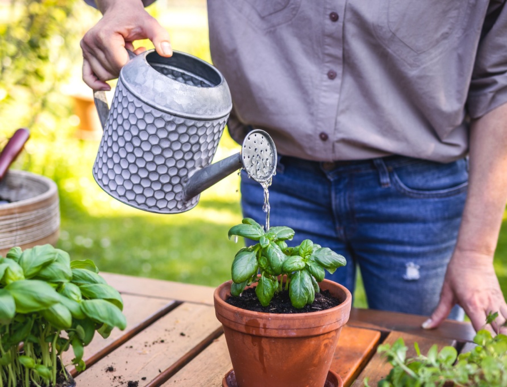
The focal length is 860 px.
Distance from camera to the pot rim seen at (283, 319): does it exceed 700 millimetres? yep
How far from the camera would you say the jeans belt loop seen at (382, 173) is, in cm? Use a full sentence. Along the camera's viewing axis, the jeans belt loop seen at (382, 173) is 139.8 centimetres out.
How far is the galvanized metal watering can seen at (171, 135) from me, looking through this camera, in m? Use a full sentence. The depth of the galvanized metal watering can seen at (171, 135) is 1.042 metres.
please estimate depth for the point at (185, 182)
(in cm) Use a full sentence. The camera sees the point at (185, 182) at a depth of 108.6 centimetres.
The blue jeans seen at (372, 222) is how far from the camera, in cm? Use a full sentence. The blue jeans seen at (372, 222) lies at roughly 143.1 centimetres from the camera.
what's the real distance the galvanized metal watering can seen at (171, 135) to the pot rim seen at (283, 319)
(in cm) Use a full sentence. The pot rim seen at (283, 319) lies at a distance from the galvanized metal watering can seen at (171, 135) of about 26.4 centimetres.
